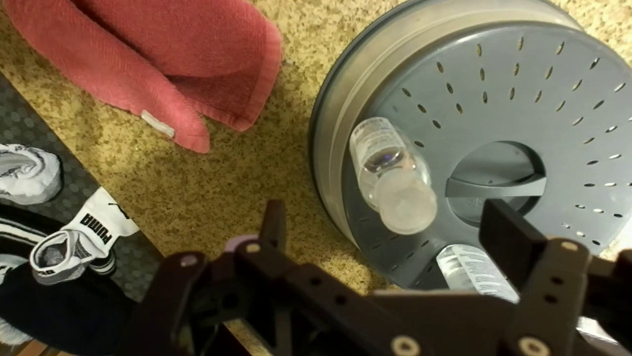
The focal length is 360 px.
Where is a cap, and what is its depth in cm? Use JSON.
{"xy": [407, 198], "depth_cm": 15.0}
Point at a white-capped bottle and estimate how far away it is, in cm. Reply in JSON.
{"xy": [389, 163], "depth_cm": 16.8}
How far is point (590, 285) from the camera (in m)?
0.112
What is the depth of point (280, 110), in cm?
31.5
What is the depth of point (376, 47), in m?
0.268
